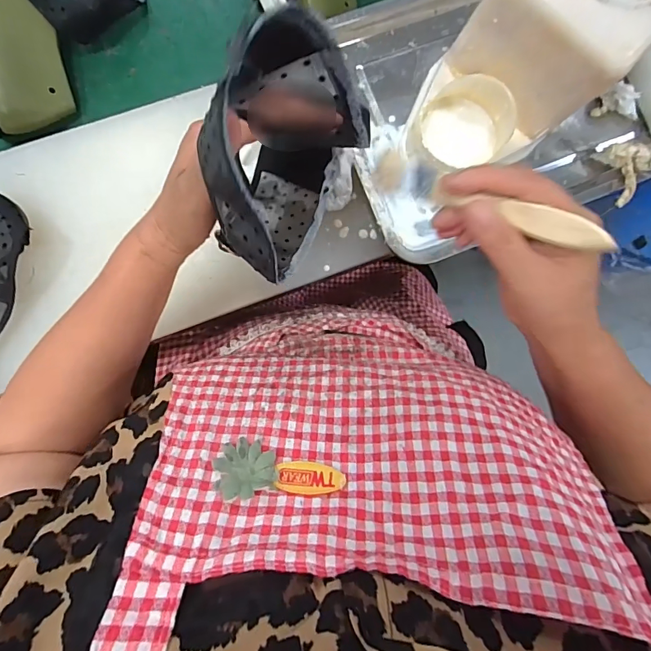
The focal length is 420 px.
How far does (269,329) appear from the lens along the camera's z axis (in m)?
0.45

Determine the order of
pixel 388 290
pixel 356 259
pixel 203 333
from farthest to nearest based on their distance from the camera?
pixel 388 290, pixel 203 333, pixel 356 259

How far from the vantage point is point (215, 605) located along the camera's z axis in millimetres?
201

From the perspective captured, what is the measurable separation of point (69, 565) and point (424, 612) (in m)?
0.17

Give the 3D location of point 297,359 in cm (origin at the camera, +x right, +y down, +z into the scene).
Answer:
(-2.3, 2.2, 31.5)

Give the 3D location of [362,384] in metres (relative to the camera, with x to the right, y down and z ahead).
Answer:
(0.023, 0.037, 0.296)

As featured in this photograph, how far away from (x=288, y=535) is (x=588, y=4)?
42.5cm

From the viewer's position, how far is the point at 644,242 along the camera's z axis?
2.903ft

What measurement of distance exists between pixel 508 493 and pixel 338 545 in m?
0.09

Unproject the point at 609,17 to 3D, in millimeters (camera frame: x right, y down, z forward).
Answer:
(217, -240, 316)

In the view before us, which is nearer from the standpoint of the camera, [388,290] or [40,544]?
[40,544]

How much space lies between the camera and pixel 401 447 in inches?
10.38

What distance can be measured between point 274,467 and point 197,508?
47 millimetres

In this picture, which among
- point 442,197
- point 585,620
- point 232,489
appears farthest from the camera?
point 442,197

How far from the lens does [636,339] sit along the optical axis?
4.902 feet

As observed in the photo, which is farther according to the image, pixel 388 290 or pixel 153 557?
pixel 388 290

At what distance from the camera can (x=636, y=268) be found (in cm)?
91.7

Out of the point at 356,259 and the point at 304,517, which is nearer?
the point at 304,517

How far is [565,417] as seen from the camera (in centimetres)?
35.7

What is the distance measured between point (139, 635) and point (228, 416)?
0.11 meters

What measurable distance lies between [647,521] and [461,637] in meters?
0.13

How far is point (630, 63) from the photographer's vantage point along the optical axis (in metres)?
0.33

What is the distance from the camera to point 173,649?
0.607 ft
